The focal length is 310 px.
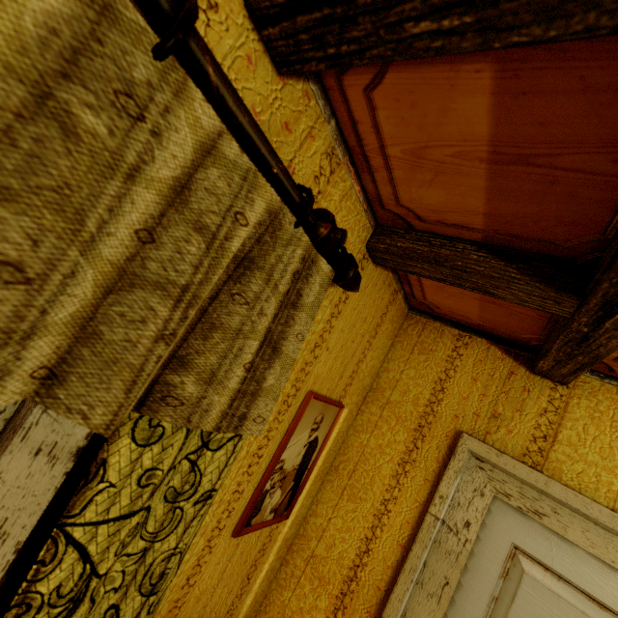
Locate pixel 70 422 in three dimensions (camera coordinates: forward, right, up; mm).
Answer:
(586, -451, -215)

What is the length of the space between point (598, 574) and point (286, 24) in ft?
7.17

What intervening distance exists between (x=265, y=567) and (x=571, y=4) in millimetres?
2178

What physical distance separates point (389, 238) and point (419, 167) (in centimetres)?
37

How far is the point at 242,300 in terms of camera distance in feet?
2.06

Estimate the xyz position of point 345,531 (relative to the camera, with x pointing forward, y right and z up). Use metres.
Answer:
(1.70, 0.20, -1.22)

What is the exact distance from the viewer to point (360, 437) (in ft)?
6.07

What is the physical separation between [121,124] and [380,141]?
2.36 feet

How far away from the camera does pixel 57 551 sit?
57 centimetres

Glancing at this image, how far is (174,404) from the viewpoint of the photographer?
0.59 m

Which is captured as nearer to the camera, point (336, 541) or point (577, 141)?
point (577, 141)

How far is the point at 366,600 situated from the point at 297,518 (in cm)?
49

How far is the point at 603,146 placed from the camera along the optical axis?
0.61 meters

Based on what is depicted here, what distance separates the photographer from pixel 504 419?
159 centimetres

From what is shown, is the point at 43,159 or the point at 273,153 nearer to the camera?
the point at 43,159

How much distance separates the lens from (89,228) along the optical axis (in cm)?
37

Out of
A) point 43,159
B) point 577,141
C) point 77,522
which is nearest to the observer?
point 43,159

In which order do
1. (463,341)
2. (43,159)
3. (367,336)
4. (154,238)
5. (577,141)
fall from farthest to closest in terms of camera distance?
(463,341)
(367,336)
(577,141)
(154,238)
(43,159)

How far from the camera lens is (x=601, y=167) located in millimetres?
644

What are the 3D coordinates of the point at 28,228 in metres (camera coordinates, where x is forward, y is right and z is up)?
(0.33, -0.30, 0.09)

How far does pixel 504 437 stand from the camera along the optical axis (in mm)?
1559

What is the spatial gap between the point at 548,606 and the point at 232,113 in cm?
212

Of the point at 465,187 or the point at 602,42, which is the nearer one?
the point at 602,42
